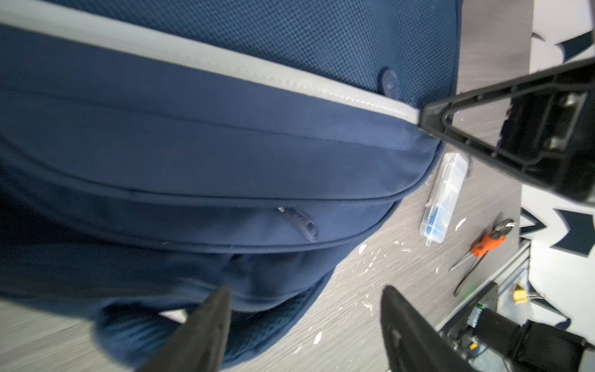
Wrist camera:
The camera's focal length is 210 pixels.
Question: Is the surface at (126, 332) further away from the camera than the surface at (455, 229)? (Y/N)
Answer: N

Question: Relative to the surface at (284, 203), how far back does the surface at (433, 111) sit (centimetres)?
Answer: about 2.5 cm

Question: What's nearer the camera in this picture, the surface at (148, 261) or the surface at (436, 244)?
Answer: the surface at (148, 261)

Question: What's the distance from my viewpoint to the surface at (473, 105) (centimetres)?
Answer: about 13.7 cm

Question: Using depth, how far is the surface at (148, 261) from the surface at (126, 332) (centimetres)?
Answer: about 3.0 cm

